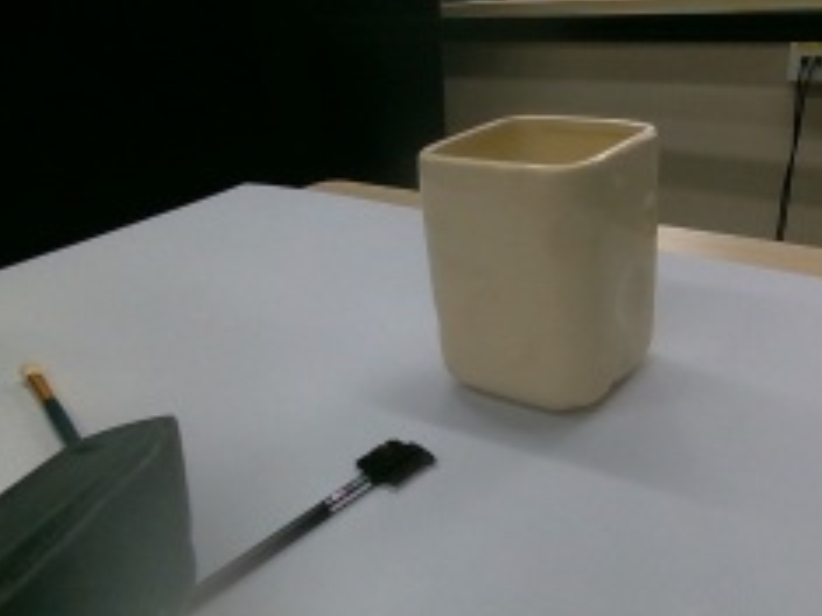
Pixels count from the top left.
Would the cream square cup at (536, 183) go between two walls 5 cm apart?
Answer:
nope
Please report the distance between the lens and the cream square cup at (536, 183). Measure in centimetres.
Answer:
roughly 27.7 cm
